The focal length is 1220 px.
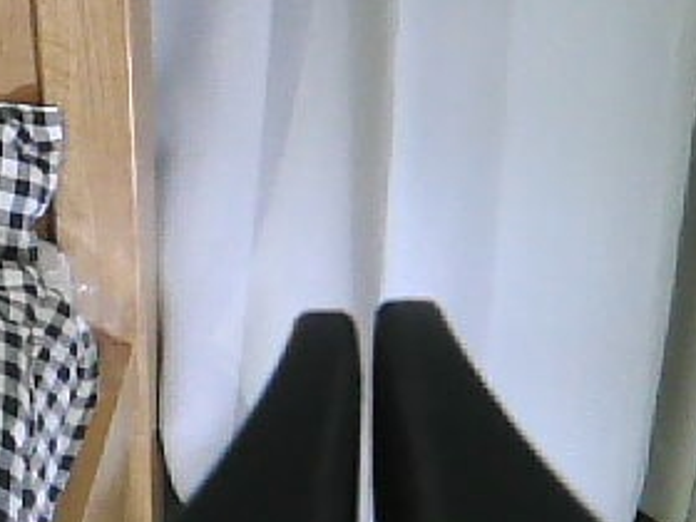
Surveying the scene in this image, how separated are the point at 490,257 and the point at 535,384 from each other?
12.1 cm

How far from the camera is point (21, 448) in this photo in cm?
68.1

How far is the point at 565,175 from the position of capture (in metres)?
0.922

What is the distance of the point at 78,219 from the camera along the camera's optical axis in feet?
2.803

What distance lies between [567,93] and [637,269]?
0.158 meters

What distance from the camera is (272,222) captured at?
95.5 centimetres

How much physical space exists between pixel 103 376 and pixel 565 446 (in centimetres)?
39.0

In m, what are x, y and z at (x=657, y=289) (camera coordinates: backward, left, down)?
(-0.969, -0.240, 0.022)

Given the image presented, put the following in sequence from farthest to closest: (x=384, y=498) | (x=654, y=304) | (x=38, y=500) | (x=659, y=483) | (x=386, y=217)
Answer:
(x=659, y=483) > (x=654, y=304) > (x=386, y=217) > (x=38, y=500) > (x=384, y=498)

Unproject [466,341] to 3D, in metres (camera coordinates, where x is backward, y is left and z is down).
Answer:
(-0.993, -0.094, 0.063)

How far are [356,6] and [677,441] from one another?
1.958 ft

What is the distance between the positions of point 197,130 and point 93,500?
271 millimetres

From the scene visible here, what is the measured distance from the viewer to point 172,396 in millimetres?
998

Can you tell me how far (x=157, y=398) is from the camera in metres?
1.003

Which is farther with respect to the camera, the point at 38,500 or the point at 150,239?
the point at 150,239

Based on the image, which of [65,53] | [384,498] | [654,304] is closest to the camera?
[384,498]

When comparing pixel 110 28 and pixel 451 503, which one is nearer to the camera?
pixel 451 503

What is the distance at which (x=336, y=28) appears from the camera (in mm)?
869

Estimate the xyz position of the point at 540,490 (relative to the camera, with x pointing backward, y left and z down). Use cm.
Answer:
(-8.8, -1.3, 1.6)

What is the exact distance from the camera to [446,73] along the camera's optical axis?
857 mm

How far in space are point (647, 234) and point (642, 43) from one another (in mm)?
156

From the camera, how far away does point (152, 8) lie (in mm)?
863

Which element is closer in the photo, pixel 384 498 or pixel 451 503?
pixel 451 503
